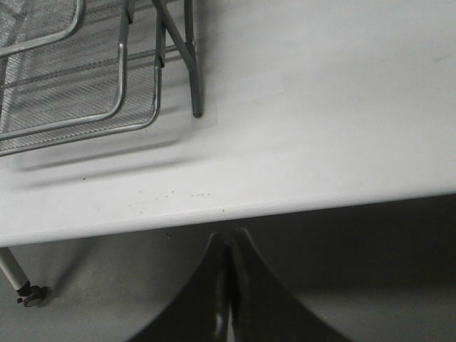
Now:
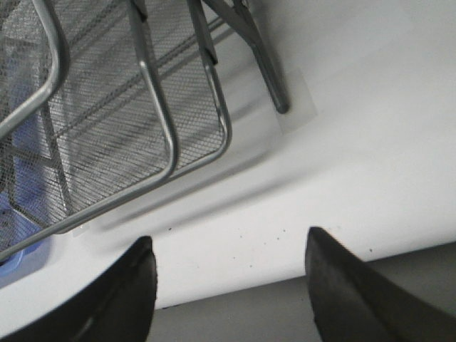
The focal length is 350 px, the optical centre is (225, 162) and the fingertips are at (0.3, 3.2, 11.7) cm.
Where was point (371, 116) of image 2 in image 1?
[248, 133]
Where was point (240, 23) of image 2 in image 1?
[186, 53]
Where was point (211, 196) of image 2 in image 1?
[126, 160]
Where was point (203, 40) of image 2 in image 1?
[159, 50]
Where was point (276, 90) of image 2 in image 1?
[196, 102]
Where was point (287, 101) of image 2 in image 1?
[201, 111]
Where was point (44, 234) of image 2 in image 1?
out of view
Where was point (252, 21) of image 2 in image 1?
[194, 56]
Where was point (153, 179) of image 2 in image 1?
[93, 118]
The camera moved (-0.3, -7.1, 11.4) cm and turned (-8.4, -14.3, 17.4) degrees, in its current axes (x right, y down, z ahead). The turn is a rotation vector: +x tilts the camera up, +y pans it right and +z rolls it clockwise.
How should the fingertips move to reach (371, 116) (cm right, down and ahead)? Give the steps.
Same point in image 1: (248, 133)
Lens distortion: small
With the camera's turn undone = (248, 133) rotated by (8.4, 14.3, -17.4) degrees = (321, 58)
Shift in y = 58 - 116 = -58 px
Pixels from centre = 58 - 162 = -104 px
Depth = (focal length * move down - pixels from centre * move ahead) / shift = (350 * (-7.1) - (-104) * 11.4) / (-58) = (-2485 - (-1185.6)) / (-58) = -1299.4 / (-58) = 22.4 cm
Right of the camera = (x - centre x) * depth / focal length = (371 - 225) * 22.4 / 350 = 9.3 cm
Down from the camera = (y - centre y) * depth / focal length = (116 - 162) * 22.4 / 350 = -2.9 cm
Offset = (right, down, depth) - fingertips = (9.3, -2.9, 22.4) - (0.3, 3.2, 11.7) = (9.0, -6.1, 10.7) cm
Is that point where the fingertips would close? no
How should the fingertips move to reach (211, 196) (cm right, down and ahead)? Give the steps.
Same point in image 1: (126, 160)
Lens distortion: small
With the camera's turn undone = (126, 160) rotated by (8.4, 14.3, -17.4) degrees = (211, 126)
Shift in y = 126 - 196 = -70 px
Pixels from centre = 126 - 162 = -36 px
Depth = (focal length * move down - pixels from centre * move ahead) / shift = (350 * (-7.1) - (-36) * 11.4) / (-70) = (-2485 - (-410.4)) / (-70) = -2074.6 / (-70) = 29.6 cm
Right of the camera = (x - centre x) * depth / focal length = (211 - 225) * 29.6 / 350 = -1.2 cm
Down from the camera = (y - centre y) * depth / focal length = (196 - 162) * 29.6 / 350 = 2.9 cm
Offset = (right, down, depth) - fingertips = (-1.2, 2.9, 29.6) - (0.3, 3.2, 11.7) = (-1.5, -0.3, 17.9) cm
Is that point where the fingertips would close? no
